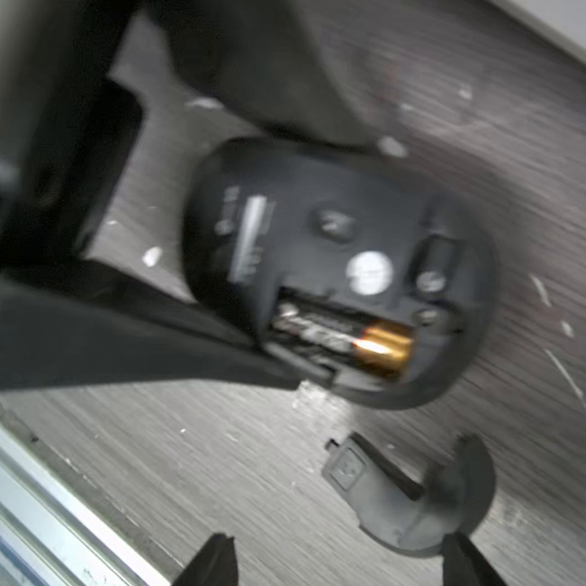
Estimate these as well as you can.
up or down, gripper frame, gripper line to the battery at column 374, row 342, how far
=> 4 centimeters up.
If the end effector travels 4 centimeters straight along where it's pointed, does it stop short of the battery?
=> No.
